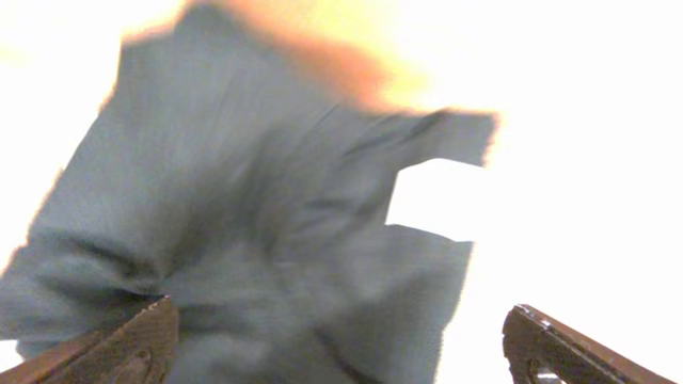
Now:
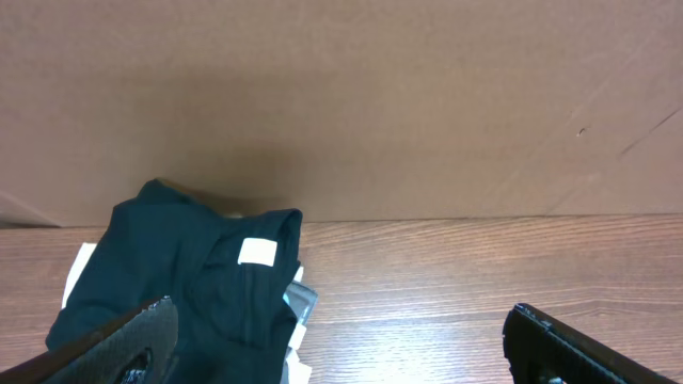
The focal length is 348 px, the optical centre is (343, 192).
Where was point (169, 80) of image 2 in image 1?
out of view
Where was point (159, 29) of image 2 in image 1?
out of view
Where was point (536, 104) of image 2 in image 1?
out of view
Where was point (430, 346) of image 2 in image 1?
hidden
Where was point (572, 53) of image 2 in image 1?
out of view
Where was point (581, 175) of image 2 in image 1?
out of view
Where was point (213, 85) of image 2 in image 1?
out of view
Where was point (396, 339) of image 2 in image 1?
hidden
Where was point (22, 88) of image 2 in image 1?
out of view
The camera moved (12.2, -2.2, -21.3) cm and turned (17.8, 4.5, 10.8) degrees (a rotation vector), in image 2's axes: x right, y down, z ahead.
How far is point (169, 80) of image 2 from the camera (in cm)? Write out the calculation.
Match in image 1: out of view, so can't triangulate
Depth by eye ≈ 29.6 cm
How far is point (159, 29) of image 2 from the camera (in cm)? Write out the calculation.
Match in image 1: out of view, so can't triangulate
Depth by eye ≈ 25.3 cm
